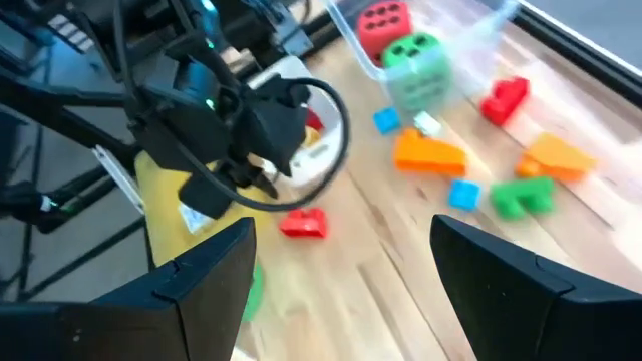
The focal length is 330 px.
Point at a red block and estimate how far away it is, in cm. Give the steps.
Position in the image: (500, 104)
Edge pixels: (488, 119), (520, 77)
Size in the image = √((520 − 488)² + (119 − 77)²) = 53 px
Actual size ≈ 6.8 cm
Depth = focal length × actual size ÷ size in the image = 330 × 6.8 ÷ 53 = 42.3 cm
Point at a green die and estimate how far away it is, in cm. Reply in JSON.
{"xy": [419, 89], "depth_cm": 42.6}
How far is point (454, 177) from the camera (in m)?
0.447
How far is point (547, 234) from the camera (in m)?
0.379
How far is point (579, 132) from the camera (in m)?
0.412
